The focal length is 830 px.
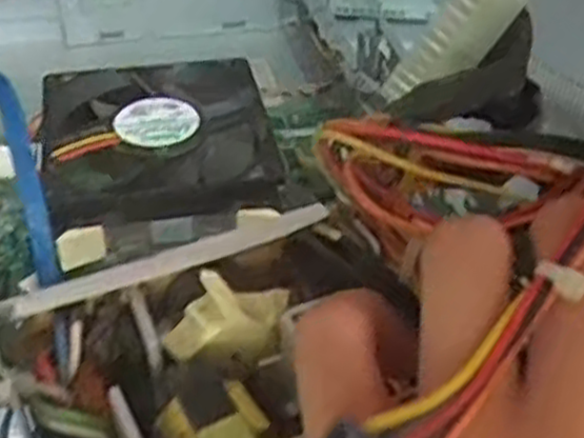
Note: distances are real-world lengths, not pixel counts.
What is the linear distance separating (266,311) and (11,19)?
1.305ft

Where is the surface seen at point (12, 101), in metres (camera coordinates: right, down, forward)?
(-0.095, -0.040, 0.279)

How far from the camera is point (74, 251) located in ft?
1.003

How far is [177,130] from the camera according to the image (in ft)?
1.100

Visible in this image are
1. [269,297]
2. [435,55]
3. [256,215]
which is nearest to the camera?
[269,297]

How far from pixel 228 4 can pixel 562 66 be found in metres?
0.265

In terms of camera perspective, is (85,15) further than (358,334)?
Yes

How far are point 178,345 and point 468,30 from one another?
0.129m

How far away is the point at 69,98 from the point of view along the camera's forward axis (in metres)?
0.362

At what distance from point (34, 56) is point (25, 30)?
0.060 feet

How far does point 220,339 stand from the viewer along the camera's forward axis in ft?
0.701

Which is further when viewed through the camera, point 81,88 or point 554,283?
point 81,88

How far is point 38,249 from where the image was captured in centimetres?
27.5

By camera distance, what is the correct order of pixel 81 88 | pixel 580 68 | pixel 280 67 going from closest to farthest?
1. pixel 81 88
2. pixel 280 67
3. pixel 580 68

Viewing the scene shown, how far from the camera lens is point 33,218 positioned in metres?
0.276

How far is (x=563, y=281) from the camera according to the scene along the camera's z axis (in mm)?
148

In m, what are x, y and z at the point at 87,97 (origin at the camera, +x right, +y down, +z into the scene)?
(-0.090, -0.054, 0.366)

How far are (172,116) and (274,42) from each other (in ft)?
0.773

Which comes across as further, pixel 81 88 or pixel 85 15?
pixel 85 15

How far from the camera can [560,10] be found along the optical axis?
58.6cm

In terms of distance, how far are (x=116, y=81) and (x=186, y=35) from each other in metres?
0.203

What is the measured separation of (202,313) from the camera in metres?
0.216

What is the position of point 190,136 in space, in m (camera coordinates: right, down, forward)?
(-0.041, -0.033, 0.333)
